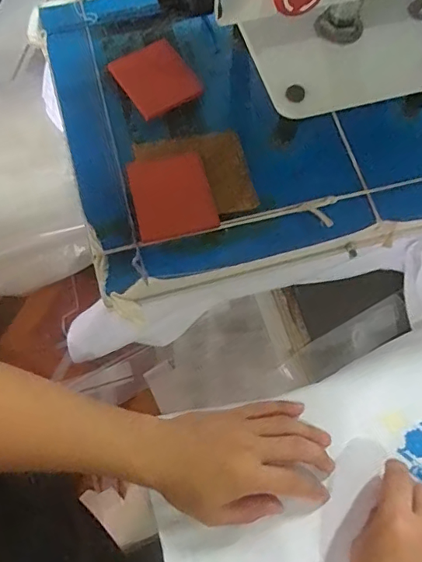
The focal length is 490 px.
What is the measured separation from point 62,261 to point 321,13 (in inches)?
36.02

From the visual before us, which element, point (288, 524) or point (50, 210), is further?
point (50, 210)

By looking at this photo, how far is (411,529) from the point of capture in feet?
1.182

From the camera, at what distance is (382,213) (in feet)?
1.655

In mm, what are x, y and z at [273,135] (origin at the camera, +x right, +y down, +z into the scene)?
(68, -158, 539)

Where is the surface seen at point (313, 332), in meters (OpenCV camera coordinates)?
(0.123, 0.062, 0.605)

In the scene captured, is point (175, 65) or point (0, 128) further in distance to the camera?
point (0, 128)

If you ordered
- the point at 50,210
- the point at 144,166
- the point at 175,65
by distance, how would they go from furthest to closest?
1. the point at 50,210
2. the point at 175,65
3. the point at 144,166

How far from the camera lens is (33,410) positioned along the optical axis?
14.33 inches

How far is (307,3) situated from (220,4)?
0.062 meters

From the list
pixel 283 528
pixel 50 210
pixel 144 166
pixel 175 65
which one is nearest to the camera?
pixel 283 528

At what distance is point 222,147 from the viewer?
20.13 inches

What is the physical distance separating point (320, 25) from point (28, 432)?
18.84 inches

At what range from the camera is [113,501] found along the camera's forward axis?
1238 mm

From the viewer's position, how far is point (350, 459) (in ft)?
1.508

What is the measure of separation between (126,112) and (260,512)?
16.64 inches

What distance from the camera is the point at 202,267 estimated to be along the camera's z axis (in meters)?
0.481

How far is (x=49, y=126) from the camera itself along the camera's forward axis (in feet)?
3.900

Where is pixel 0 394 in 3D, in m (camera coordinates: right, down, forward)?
(-0.153, 0.082, 0.352)

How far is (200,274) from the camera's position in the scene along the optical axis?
483mm

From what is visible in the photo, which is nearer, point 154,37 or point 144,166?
point 144,166

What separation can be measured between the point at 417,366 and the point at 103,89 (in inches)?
17.83

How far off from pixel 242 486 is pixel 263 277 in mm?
220
